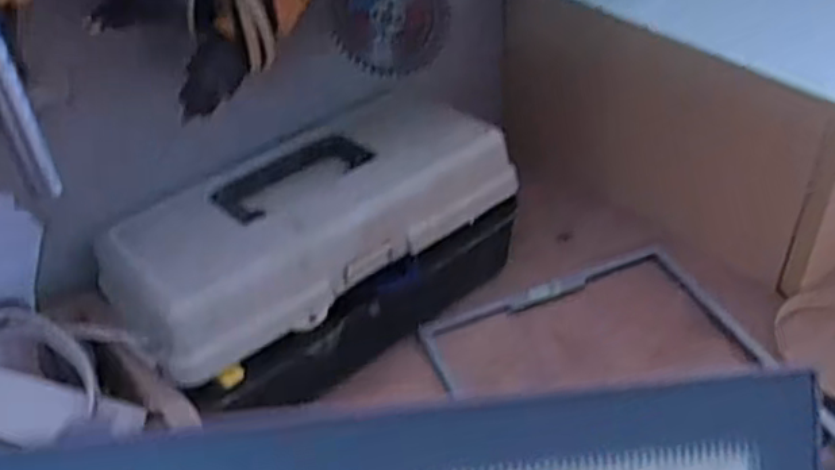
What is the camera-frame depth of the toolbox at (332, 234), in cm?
75.2
